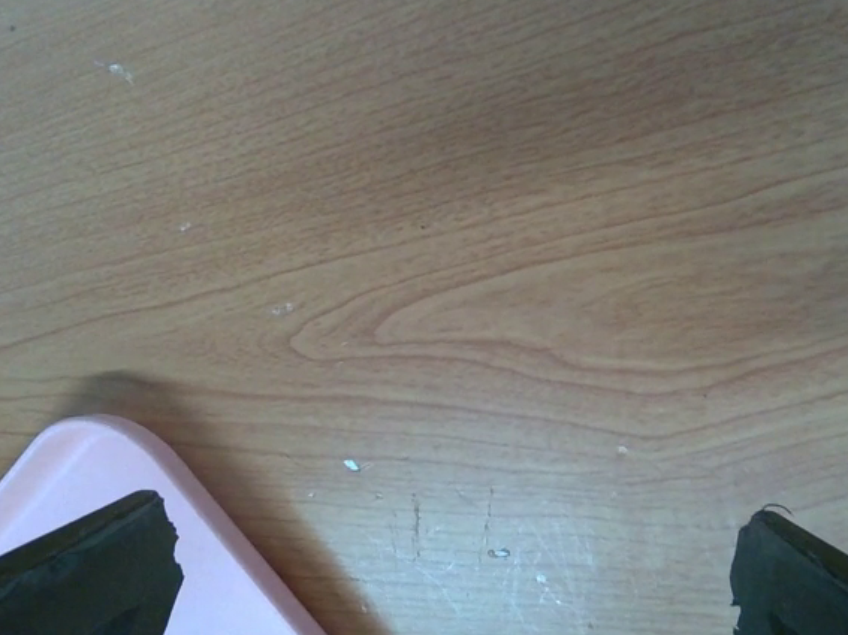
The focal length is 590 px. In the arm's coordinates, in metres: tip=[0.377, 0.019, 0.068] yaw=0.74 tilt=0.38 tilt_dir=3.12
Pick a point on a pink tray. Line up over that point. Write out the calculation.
Pink tray: pixel (240, 629)
Spot straight below the gripper: (524, 422)
Error right in the picture ~ -0.091 m
Error up in the picture ~ -0.080 m
Picture right, in the arm's axes = (cos(yaw), sin(yaw)) = (cos(0.74), sin(0.74)) = (0.738, 0.674)
Picture up, in the arm's axes = (-sin(yaw), cos(yaw)) = (-0.674, 0.738)
Move = error right * picture right + error up * picture up = -0.091 * (0.738, 0.674) + (-0.080) * (-0.674, 0.738) = (-0.013, -0.120) m
Goal = tip + move = (0.377, 0.019) + (-0.013, -0.120) = (0.364, -0.101) m
Distance to move = sqrt((-0.013)**2 + (-0.120)**2) = 0.121 m
Lined up before the move (within 0.02 m)? 0.121 >= 0.02, so no
